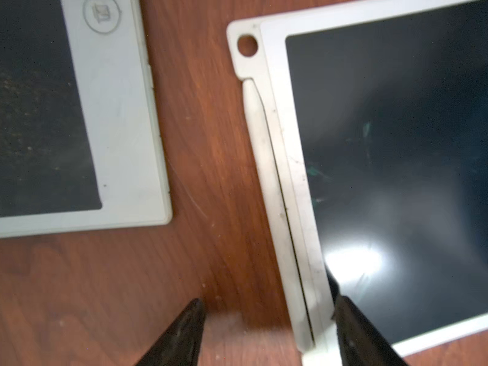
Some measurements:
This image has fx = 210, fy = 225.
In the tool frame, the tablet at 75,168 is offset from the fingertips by 0.084 m left, 0.056 m up and 0.020 m forward.
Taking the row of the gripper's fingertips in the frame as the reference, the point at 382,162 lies above it.
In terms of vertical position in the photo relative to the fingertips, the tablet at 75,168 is further up.
